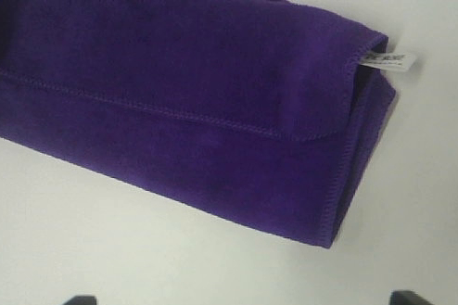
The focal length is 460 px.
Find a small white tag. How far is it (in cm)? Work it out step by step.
Position in the image: (400, 62)
Edge pixels: (361, 61), (413, 62)
Size in the image = √((413 − 361)² + (62 − 61)²) = 52 px
Actual size ≈ 3.0 cm
Distance from the camera = focal length × actual size ÷ size in the image = 460 × 3.0 ÷ 52 = 26.5 cm
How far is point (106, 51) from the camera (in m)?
0.275
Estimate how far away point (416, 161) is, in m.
0.264
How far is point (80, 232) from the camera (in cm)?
30.5
